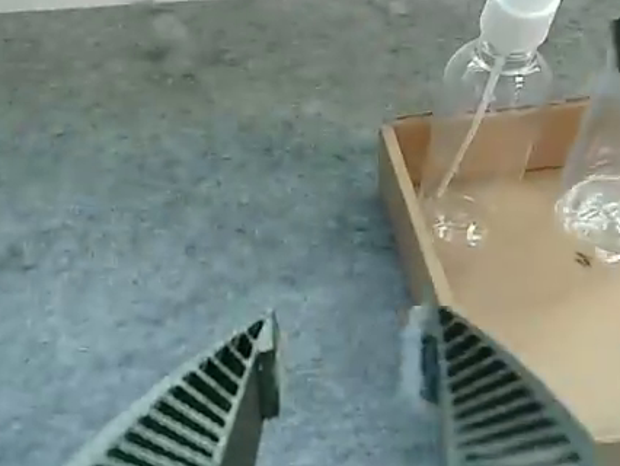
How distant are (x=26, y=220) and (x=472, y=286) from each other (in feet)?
0.667

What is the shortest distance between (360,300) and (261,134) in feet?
0.371

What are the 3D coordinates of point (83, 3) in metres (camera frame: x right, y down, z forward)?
(-0.141, -0.143, 0.414)

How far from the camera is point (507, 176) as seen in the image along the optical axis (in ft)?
0.883

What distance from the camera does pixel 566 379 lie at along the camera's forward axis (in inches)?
10.05

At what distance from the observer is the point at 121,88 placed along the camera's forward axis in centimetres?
36.6

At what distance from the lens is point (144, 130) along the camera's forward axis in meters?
0.345

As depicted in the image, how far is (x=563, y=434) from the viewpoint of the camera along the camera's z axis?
0.092 metres

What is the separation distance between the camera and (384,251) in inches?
11.64

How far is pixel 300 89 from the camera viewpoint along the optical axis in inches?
14.44

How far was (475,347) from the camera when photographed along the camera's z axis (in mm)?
115

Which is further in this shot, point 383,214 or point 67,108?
point 67,108

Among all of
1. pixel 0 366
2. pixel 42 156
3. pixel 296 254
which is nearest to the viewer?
pixel 0 366

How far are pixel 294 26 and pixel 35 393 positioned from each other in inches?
10.26

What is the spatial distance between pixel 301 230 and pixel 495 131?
0.100m

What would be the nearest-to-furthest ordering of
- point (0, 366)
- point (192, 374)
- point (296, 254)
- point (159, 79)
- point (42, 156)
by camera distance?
point (192, 374), point (0, 366), point (296, 254), point (42, 156), point (159, 79)

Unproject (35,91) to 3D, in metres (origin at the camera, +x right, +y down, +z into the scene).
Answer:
(-0.150, -0.078, 0.363)

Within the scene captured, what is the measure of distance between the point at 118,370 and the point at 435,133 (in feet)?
0.508

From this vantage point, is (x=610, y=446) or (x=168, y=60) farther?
(x=168, y=60)

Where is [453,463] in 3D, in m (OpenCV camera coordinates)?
(0.019, 0.031, 0.087)

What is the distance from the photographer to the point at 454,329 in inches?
4.78

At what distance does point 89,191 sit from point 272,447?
0.511ft

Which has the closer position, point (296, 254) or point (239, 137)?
point (296, 254)
